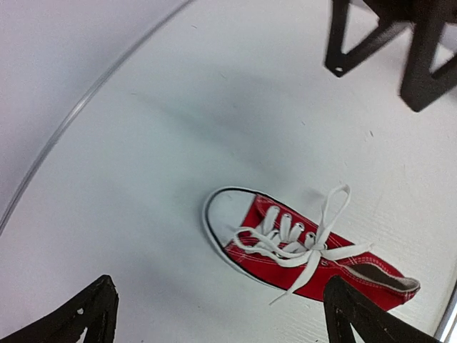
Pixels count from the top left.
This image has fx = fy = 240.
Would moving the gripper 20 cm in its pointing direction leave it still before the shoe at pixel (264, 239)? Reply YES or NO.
NO

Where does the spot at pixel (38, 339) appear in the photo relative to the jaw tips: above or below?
Below

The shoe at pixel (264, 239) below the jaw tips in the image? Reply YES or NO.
NO

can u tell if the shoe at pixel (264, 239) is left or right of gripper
Right

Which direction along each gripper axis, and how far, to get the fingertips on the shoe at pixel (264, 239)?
Right: 4.2 cm, then down: 7.9 cm, then forward: 11.9 cm

